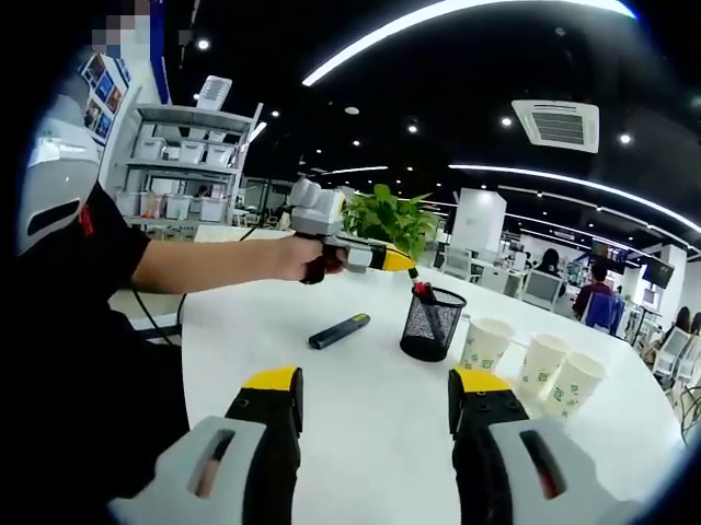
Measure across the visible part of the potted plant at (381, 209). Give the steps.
True span ≈ 32.6 cm
Edge pixels: (353, 198), (434, 231)
Span in the image = √((434 - 353)² + (231 - 198)²) = 87 px
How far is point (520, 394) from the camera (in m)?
0.239
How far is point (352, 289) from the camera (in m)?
0.618
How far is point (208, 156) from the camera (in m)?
1.727
